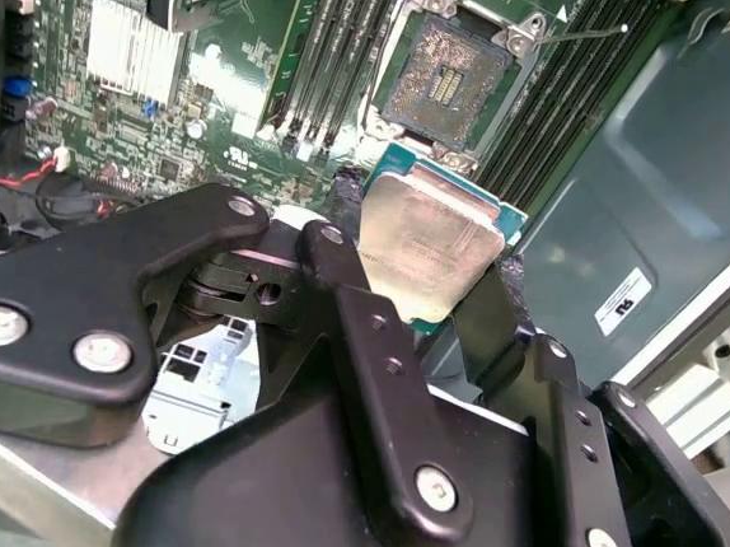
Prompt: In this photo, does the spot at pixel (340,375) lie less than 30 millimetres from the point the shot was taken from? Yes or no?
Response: no

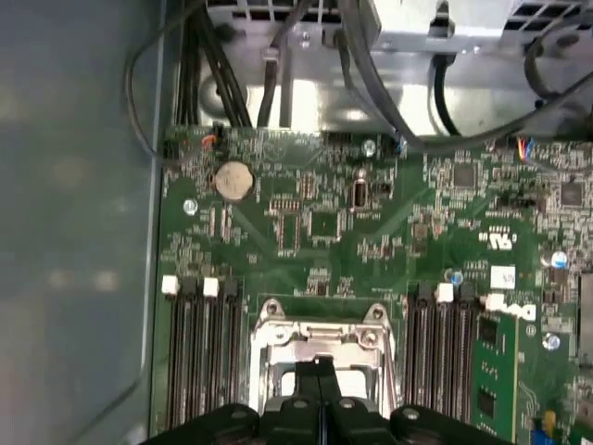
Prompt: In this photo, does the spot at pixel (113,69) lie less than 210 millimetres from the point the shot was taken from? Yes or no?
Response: yes

